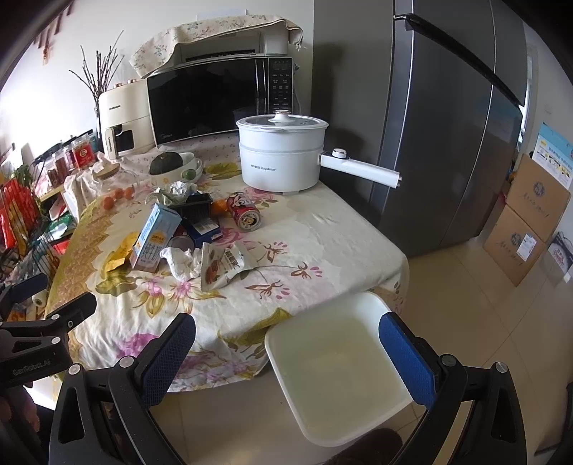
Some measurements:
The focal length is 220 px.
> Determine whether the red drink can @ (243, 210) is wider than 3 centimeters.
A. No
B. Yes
B
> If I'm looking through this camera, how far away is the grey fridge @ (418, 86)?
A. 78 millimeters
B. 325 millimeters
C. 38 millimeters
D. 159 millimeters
B
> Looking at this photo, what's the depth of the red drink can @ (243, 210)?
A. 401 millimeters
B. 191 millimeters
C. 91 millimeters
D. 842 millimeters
A
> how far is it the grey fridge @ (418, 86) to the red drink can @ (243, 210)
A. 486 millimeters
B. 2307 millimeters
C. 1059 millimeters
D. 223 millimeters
A
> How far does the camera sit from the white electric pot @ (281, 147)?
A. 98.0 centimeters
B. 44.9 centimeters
B
